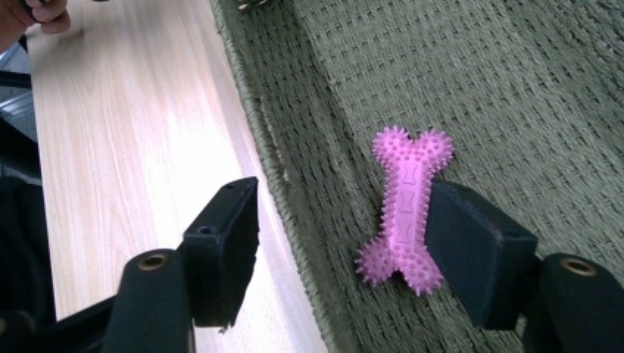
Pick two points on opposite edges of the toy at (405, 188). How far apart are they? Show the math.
Real size ≈ 9.4 cm
Endpoints: (399, 271), (410, 137)
Apparent size = √((410 − 399)² + (271 − 137)²) = 134 px
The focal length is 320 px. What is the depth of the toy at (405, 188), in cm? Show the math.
Depth = focal length × real size ÷ apparent size = 320 × 9.4 ÷ 134 = 22.4 cm
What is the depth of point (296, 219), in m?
0.144
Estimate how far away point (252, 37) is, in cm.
32.0
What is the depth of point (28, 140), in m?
0.515
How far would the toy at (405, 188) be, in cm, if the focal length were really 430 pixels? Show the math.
Depth = focal length × real size ÷ apparent size = 430 × 9.4 ÷ 134 = 30.2 cm
